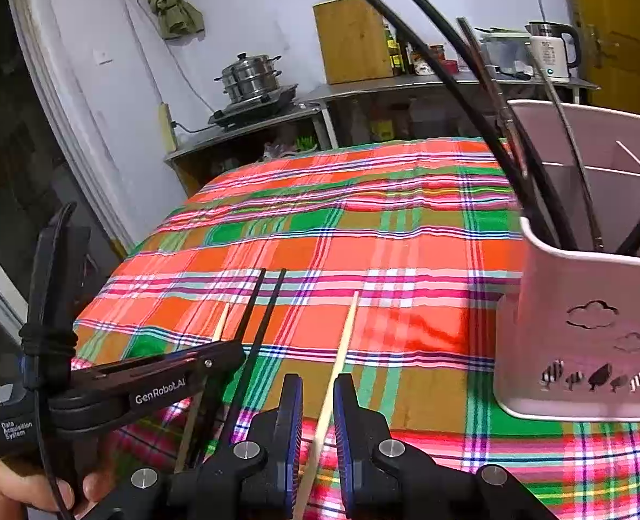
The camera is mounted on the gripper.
Q: If I drew a straight line from the spot at (189, 484) to the spot at (467, 324), how long would it be, in cm? A rough figure will do. Digits only.
A: 20
Q: Measure the spot at (104, 471) to the spot at (351, 278), straight line. I need it in cm. A rough figure will do. Digits only.
A: 23
Q: Please determine whether the spot at (467, 324) is closer to the camera than the spot at (98, 466).
A: nope
